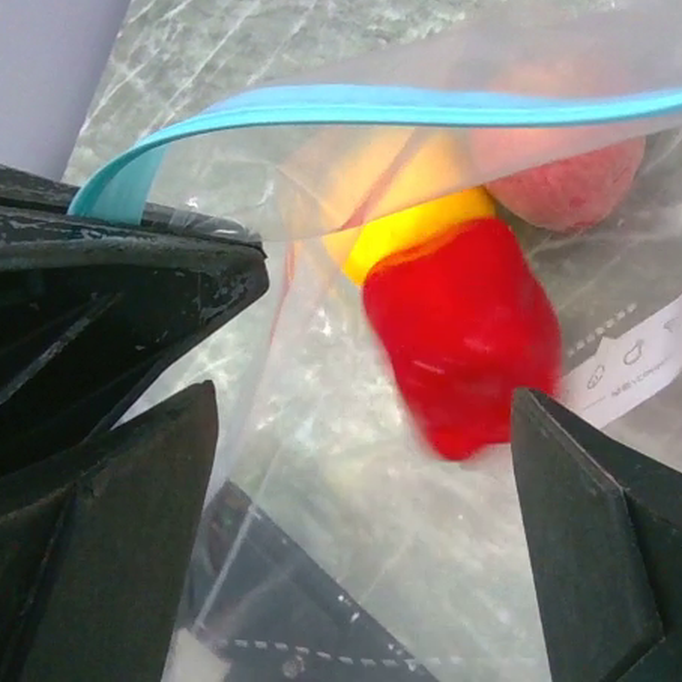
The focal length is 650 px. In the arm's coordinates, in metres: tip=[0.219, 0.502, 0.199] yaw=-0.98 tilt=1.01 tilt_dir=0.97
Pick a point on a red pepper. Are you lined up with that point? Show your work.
Red pepper: pixel (464, 367)
Where the gripper would land, going straight down: (481, 383)
Gap right in the image ≈ -0.005 m
Gap up in the image ≈ 0.006 m
Image right, in the arm's axes = (cos(yaw), sin(yaw)) = (cos(-0.98), sin(-0.98)) = (0.557, -0.830)
Image up, in the arm's axes = (-sin(yaw), cos(yaw)) = (0.830, 0.557)
Move = gap right × image right + gap up × image up = -0.005 × (0.557, -0.830) + 0.006 × (0.830, 0.557) = (0.002, 0.007) m
Target = tip + move = (0.219, 0.502) + (0.002, 0.007) = (0.221, 0.509) m
Distance to move = √(0.002² + 0.007²) = 0.007 m
Lined up (within 0.02 m)? 0.007 < 0.02, so yes
